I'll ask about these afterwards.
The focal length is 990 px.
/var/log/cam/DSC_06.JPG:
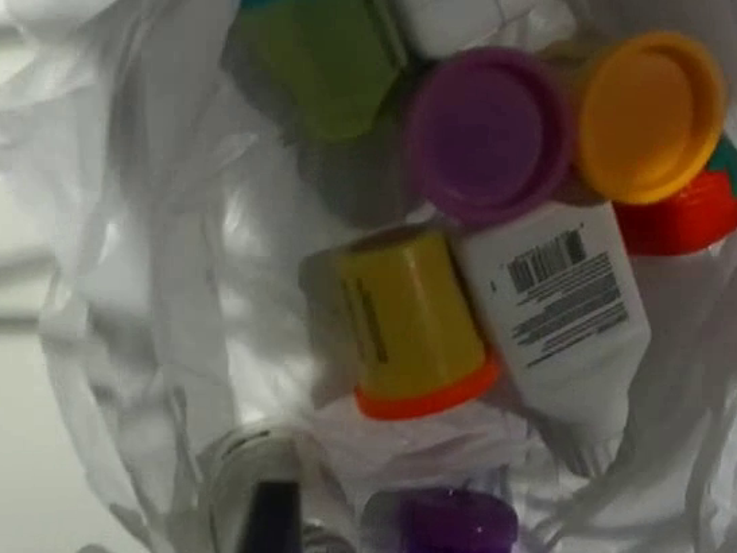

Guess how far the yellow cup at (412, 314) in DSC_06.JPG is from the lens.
0.322 m

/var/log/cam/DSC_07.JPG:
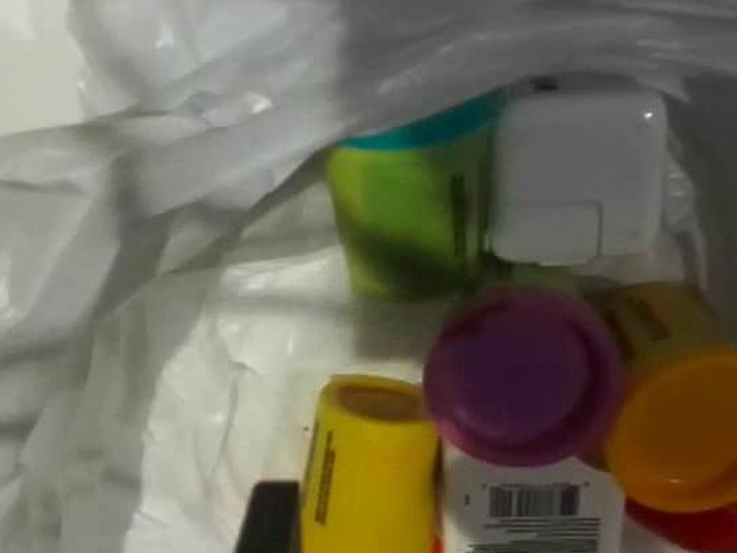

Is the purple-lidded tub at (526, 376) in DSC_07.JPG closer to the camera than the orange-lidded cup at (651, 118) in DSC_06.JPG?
yes

